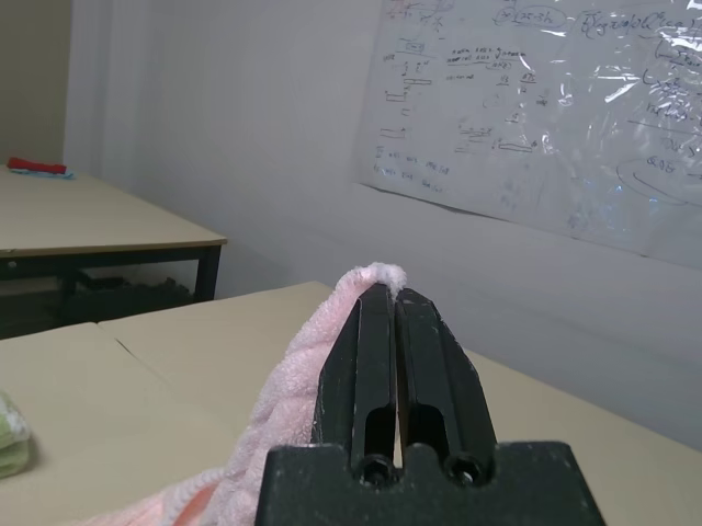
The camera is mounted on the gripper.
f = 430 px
distance from camera to the point at 427,199 (cm) ... 140.8
the point at 256,157 camera distance (cm) ... 184.2
farther from camera (the point at 523,436 vs the point at 25,433) ... point at 523,436
the point at 679,392/the point at 127,151 farther from lens ... point at 127,151
direct distance the point at 679,392–the point at 523,436 (cm) ... 66.2
the point at 573,95 depth (from camera) (cm) ... 113.1
